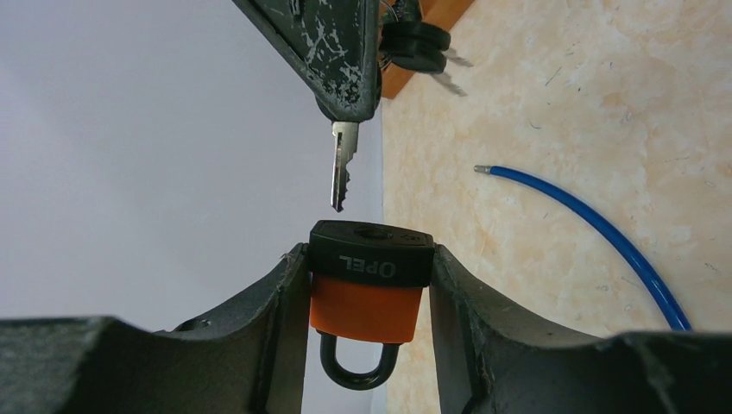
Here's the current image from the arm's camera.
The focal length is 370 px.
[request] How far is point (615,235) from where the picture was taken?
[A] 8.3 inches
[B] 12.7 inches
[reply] B
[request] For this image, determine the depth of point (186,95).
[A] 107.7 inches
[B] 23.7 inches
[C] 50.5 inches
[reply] B
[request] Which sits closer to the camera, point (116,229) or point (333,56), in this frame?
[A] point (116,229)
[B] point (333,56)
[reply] B
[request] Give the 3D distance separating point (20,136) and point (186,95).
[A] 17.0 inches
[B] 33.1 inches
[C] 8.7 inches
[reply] C
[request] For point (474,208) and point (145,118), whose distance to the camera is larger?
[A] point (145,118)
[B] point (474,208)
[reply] A
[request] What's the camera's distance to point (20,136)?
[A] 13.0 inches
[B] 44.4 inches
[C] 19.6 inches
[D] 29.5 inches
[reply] C
